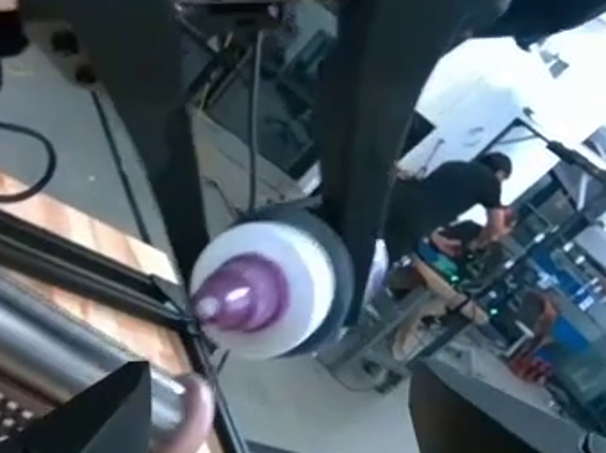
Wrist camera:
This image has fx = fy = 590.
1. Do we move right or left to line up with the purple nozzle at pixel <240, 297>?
Left
